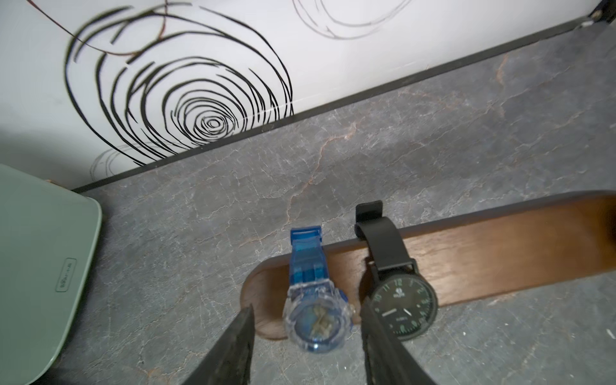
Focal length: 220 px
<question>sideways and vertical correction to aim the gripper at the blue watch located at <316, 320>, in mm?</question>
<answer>Needs 5 mm to the right and 20 mm down to point at the blue watch located at <316, 320>.</answer>
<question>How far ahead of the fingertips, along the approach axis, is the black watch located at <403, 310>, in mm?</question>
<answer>About 19 mm along the axis.</answer>
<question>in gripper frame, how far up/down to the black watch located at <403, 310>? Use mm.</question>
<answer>The gripper's vertical error to the black watch located at <403, 310>, expressed in its own frame, is 22 mm down.</answer>
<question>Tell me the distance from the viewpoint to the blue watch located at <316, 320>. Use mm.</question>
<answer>I'd say 115 mm.</answer>
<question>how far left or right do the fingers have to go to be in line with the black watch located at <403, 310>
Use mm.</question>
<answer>I'd say 55 mm to the right.</answer>
